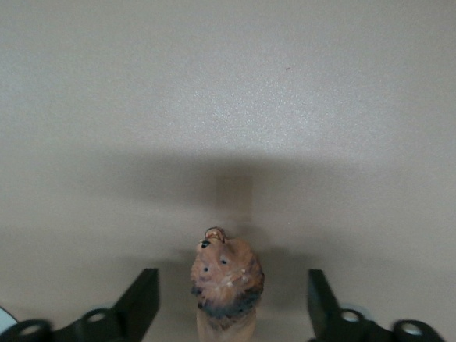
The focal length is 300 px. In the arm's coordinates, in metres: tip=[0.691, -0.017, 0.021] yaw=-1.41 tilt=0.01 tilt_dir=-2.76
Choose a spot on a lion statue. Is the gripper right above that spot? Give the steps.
Lion statue: pixel (226, 278)
Where the gripper would land: (233, 280)
Offset right in the image ≈ 0.000 m
Offset up in the image ≈ 0.019 m
Image right, in the arm's axes = (cos(yaw), sin(yaw)) = (cos(-1.41), sin(-1.41)) = (0.160, -0.987)
Image up, in the arm's axes = (-sin(yaw), cos(yaw)) = (0.987, 0.160)
Move = offset right · image right + offset up · image up = 0.000 · (0.160, -0.987) + 0.019 · (0.987, 0.160) = (0.019, 0.003) m
Target = tip + move = (0.691, -0.017) + (0.019, 0.003) = (0.710, -0.014) m
Length of the move = √(0.019² + 0.003²) = 0.019 m
Lined up (within 0.02 m)? 0.019 < 0.02, so yes
